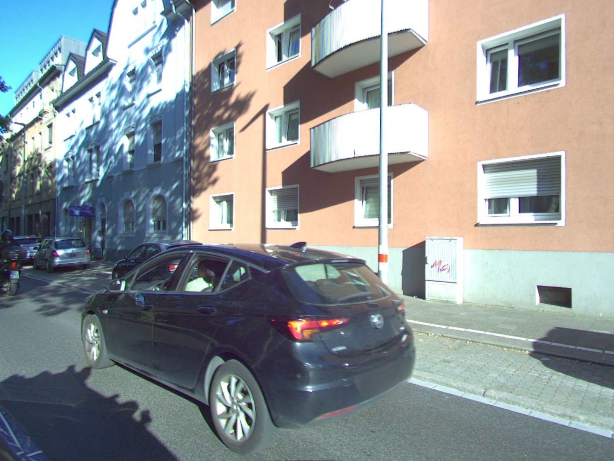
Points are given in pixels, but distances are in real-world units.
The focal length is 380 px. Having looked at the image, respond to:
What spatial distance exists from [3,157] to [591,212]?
179ft

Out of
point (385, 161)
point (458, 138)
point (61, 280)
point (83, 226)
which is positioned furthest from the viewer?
point (83, 226)

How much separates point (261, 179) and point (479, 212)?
7.37 metres

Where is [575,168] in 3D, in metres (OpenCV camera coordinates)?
(5.07, -1.14, 7.23)

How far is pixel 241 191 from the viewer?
14064mm

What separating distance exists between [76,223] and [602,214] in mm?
29021

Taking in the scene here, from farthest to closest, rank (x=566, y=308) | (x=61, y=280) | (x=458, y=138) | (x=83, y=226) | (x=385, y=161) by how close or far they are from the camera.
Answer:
(x=83, y=226) → (x=61, y=280) → (x=385, y=161) → (x=458, y=138) → (x=566, y=308)

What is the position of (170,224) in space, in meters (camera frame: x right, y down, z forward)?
(-6.31, -0.27, 17.75)

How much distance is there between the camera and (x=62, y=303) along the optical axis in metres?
9.12

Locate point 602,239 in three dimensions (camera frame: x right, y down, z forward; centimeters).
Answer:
(538, 17, 697)

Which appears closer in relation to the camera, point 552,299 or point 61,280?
point 552,299

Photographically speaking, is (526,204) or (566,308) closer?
(566,308)

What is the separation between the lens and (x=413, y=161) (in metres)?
9.45

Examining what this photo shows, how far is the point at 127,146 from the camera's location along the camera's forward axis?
21436mm

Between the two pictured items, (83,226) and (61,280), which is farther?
(83,226)

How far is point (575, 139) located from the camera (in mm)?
7246

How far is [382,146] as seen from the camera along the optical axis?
29.0 ft

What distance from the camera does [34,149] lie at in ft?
116

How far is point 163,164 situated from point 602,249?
55.6 ft

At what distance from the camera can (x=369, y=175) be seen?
10.4 metres

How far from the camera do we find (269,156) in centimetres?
1304

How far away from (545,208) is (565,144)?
4.29 ft

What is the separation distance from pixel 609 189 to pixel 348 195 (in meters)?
5.81
